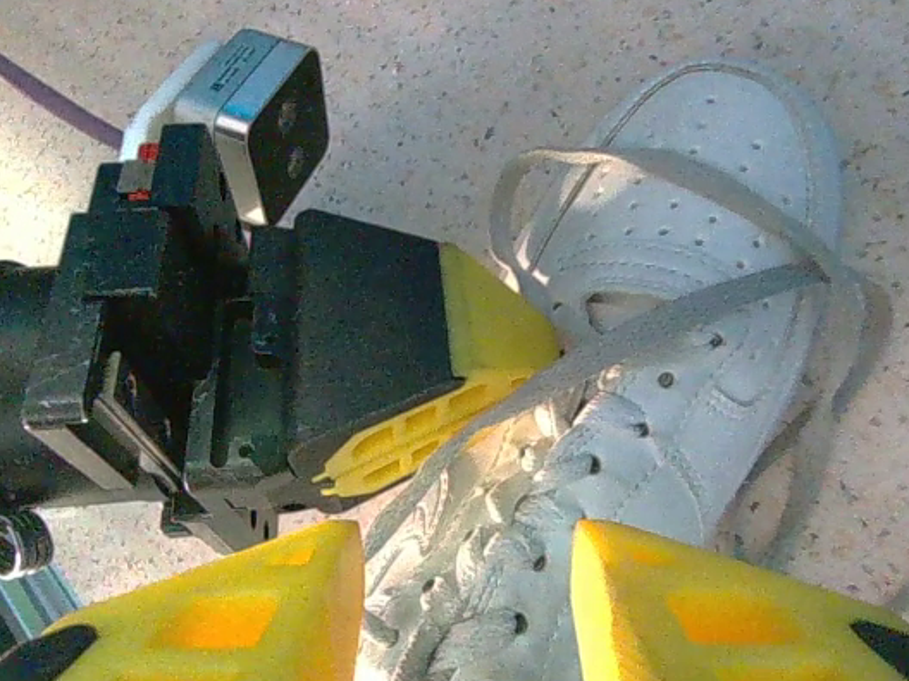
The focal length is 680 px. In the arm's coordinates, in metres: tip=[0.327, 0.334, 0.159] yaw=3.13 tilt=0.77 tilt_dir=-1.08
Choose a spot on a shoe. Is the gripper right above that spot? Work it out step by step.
Shoe: at (715, 210)
Spot straight below the gripper: (586, 511)
Offset right in the picture ≈ 0.030 m
Offset up in the picture ≈ 0.070 m
Picture right, in the arm's axes = (cos(yaw), sin(yaw)) = (cos(3.13), sin(3.13)) = (-1.000, 0.012)
Picture up, in the arm's axes = (-sin(yaw), cos(yaw)) = (-0.012, -1.000)
Move = offset right * picture right + offset up * picture up = 0.030 * (-1.000, 0.012) + 0.070 * (-0.012, -1.000) = (-0.031, -0.070) m
New position = tip + move = (0.327, 0.334) + (-0.031, -0.070) = (0.296, 0.264) m
Distance to move = sqrt((-0.031)^2 + (-0.070)^2) = 0.077 m
Lined up (within 0.02 m)? 0.077 >= 0.02, so no
